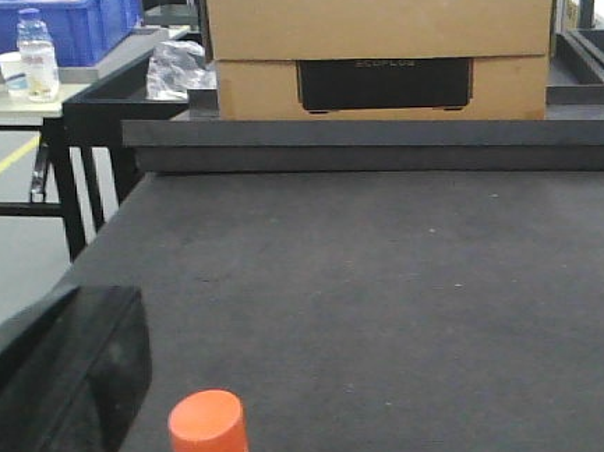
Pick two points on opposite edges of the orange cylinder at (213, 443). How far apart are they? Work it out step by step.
Actual size ≈ 4.5 cm
Edge pixels: (173, 449), (246, 439)
Size in pixels = sqrt((246 - 173)^2 + (449 - 439)^2) = 74 px
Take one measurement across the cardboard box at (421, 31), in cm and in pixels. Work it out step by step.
Actual size ≈ 44.6 cm
Edge pixels: (211, 31), (547, 31)
Size in pixels = 547 - 211 = 336 px
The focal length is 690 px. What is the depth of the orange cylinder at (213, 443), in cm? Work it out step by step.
Depth = focal length * actual size / size in pixels = 690 * 4.5 / 74 = 42.0 cm
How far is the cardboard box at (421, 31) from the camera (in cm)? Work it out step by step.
Depth = focal length * actual size / size in pixels = 690 * 44.6 / 336 = 91.6 cm
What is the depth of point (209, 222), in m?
0.86
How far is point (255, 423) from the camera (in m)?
0.54
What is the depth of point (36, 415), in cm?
8.0
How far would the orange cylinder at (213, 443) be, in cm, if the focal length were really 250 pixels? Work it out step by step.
Depth = focal length * actual size / size in pixels = 250 * 4.5 / 74 = 15.2 cm
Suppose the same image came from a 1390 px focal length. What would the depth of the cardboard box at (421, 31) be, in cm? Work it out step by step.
Depth = focal length * actual size / size in pixels = 1390 * 44.6 / 336 = 184.5 cm
